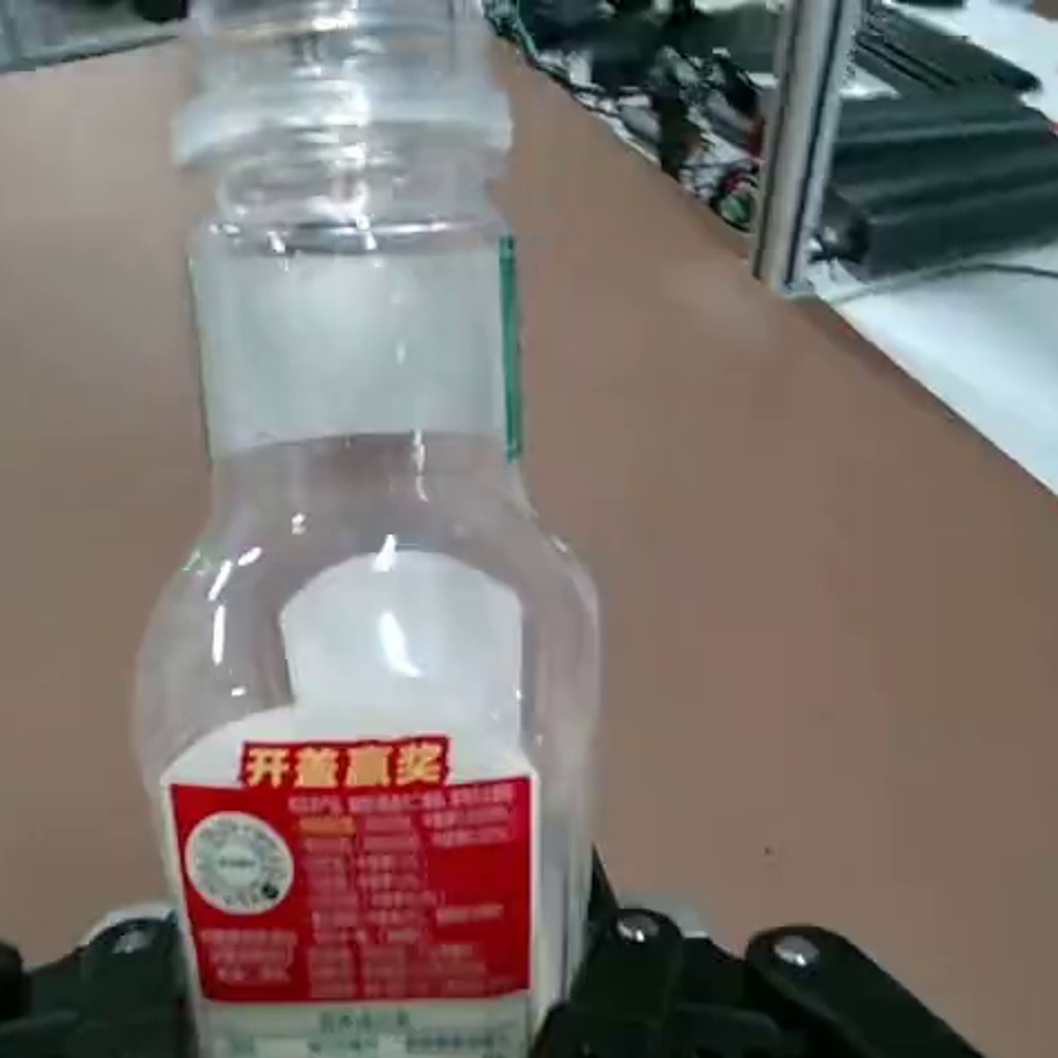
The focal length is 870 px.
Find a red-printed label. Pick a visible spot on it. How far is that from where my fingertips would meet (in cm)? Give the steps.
Where the fingertips would meet: at (418, 840), depth ≈ 15.6 cm
Red-printed label: at (381, 885), depth ≈ 9.6 cm
Forward = object depth − fingertip depth = 9.6 − 15.6 = -6.0 cm
Right of the fingertips ≈ -0.1 cm
Down from the fingertips ≈ -1.6 cm
Distance = √(forward² + right² + down²) = √((-6.0)² + (-0.1)² + (-1.6)²) = 6.2 cm
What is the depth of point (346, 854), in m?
0.095
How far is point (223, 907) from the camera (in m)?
0.097
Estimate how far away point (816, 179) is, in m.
0.691
